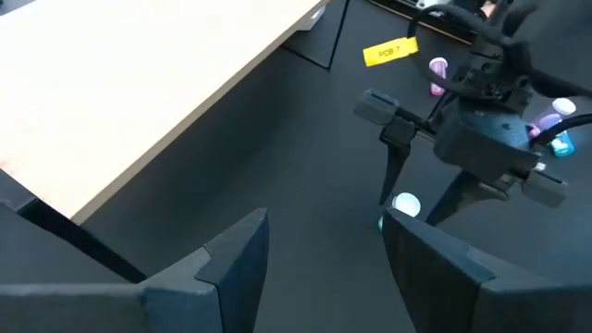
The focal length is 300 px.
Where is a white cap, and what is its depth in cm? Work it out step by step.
Pixel: (405, 203)
Endpoints: (395, 197), (420, 209)
Apparent size = √((420 − 395)² + (209 − 197)²) = 28 px
True size ≈ 2.8 cm
Depth = focal length × true size / apparent size = 300 × 2.8 / 28 = 30.0 cm
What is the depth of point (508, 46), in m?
0.20
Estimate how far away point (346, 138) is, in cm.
41.7
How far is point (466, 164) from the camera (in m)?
0.21
